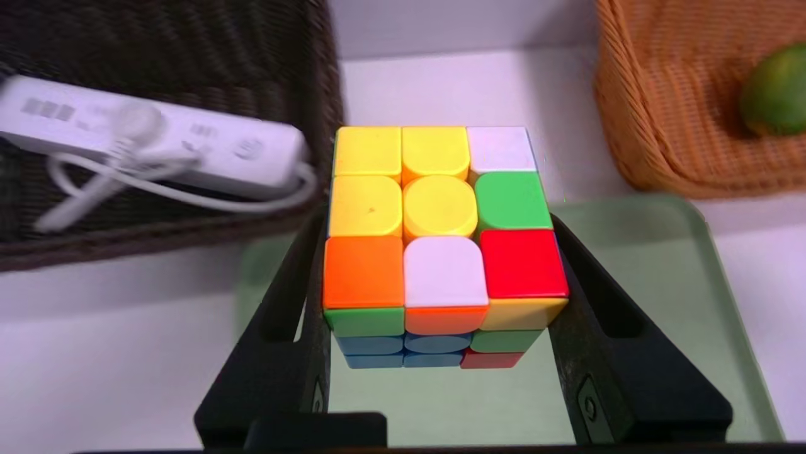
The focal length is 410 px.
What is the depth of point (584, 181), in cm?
35.6
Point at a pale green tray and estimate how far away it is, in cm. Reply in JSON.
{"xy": [446, 405], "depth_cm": 29.3}
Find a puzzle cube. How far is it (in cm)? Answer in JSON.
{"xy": [446, 287], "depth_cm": 9.7}
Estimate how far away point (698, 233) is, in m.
0.340
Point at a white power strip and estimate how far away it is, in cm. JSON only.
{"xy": [57, 115], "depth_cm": 28.8}
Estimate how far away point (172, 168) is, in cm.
27.7
